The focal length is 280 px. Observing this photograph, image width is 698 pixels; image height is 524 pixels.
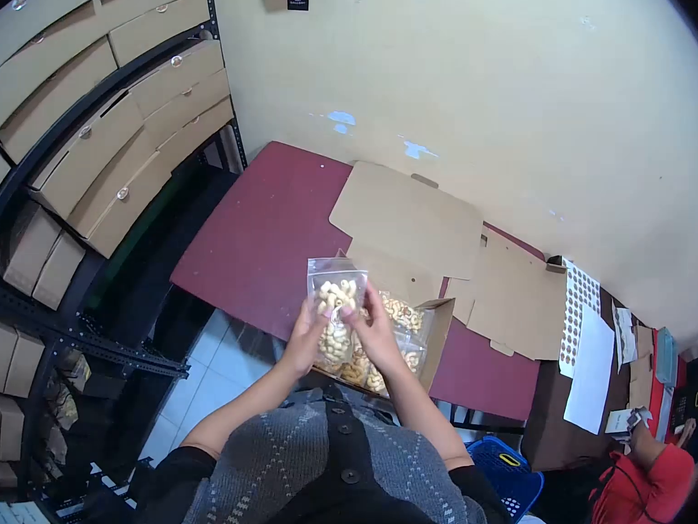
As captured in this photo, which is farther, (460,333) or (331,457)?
(460,333)

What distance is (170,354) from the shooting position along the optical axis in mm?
1165

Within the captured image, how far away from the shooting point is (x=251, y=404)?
0.375 meters

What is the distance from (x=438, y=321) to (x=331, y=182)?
1.830 ft

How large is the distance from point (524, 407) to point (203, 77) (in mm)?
1347

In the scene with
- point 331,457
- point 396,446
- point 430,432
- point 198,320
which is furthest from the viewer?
point 198,320

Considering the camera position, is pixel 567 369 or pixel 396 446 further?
pixel 567 369

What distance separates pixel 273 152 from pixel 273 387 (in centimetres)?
86.5

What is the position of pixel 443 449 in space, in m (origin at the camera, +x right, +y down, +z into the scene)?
(0.171, 0.323, 0.386)

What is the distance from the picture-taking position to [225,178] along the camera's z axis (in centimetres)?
132.1

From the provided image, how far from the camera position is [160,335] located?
3.785ft

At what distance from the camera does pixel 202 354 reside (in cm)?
129.2

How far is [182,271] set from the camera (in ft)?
2.312

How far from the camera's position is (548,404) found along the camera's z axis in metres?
0.648

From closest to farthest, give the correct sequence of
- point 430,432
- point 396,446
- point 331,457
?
1. point 331,457
2. point 396,446
3. point 430,432

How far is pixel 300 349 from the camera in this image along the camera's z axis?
0.371 meters

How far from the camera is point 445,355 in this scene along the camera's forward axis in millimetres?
718

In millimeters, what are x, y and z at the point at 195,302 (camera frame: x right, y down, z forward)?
(-777, 209, 1259)

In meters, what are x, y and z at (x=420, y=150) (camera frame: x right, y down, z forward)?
(0.235, -0.355, 0.828)

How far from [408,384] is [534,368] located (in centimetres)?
64.8

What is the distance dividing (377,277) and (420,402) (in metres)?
0.453

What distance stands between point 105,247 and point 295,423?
614 mm

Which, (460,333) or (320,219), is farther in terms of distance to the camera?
(320,219)
